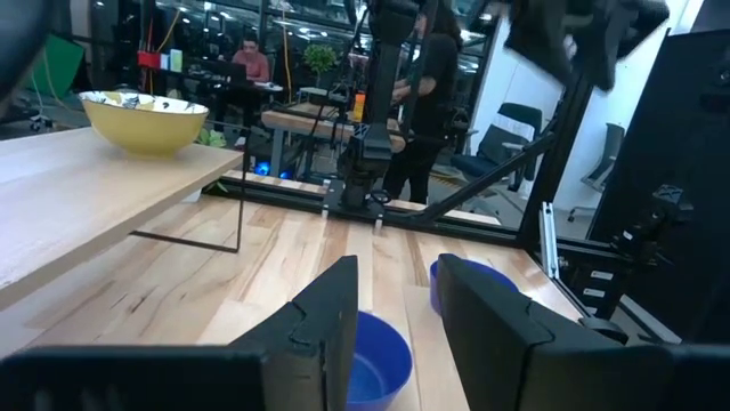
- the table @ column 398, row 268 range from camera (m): 0.602
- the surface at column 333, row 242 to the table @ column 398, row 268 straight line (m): 0.127
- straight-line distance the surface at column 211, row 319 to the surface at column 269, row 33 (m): 3.864
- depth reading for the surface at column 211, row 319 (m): 0.404
